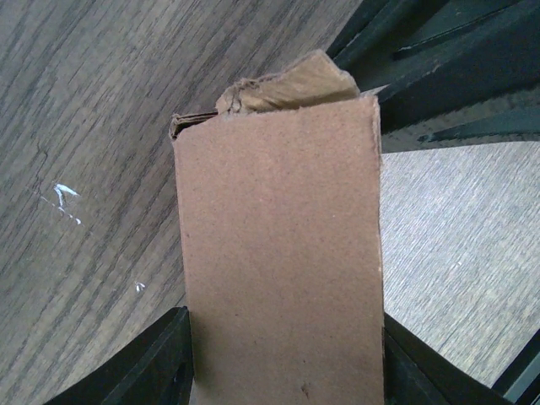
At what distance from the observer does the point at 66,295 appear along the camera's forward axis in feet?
0.58

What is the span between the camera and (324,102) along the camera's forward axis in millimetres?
68

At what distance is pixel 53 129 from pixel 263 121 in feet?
0.49

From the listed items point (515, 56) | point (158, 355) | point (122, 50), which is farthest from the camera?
point (122, 50)

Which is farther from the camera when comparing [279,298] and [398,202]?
[398,202]

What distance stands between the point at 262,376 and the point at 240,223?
1.43 inches

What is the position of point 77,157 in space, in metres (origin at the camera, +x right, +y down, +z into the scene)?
(-0.102, -0.025, 0.170)

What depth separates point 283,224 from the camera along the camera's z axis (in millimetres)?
69

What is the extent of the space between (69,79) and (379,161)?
0.561ft

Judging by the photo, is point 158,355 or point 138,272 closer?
point 158,355

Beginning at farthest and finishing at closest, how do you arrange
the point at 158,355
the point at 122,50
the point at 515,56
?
the point at 122,50, the point at 158,355, the point at 515,56

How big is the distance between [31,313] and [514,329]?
10.71 inches

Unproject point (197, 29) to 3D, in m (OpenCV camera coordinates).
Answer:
(-0.039, -0.089, 0.166)

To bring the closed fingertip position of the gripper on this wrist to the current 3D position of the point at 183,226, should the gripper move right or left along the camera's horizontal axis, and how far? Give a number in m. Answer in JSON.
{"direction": "left", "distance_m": 0.023}

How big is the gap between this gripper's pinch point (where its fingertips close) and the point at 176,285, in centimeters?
10.0

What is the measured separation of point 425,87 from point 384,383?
0.190 ft

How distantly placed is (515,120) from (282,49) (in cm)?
12.9

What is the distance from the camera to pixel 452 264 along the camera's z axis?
0.604 ft

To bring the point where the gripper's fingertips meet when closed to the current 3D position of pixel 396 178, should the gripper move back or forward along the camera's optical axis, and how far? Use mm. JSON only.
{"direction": "forward", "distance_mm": 83}

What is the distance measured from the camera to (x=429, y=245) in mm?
182

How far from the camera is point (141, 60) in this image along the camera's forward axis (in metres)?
0.17

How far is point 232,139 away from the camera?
0.07 meters

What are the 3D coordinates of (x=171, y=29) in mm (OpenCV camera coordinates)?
(-51, -88, 165)

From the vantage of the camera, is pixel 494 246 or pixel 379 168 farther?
pixel 494 246

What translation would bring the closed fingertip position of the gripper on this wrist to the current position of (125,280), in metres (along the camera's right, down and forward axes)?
(-0.081, 0.006, 0.083)

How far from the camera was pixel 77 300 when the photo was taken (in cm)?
17.8

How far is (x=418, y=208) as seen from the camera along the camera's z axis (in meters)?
0.18
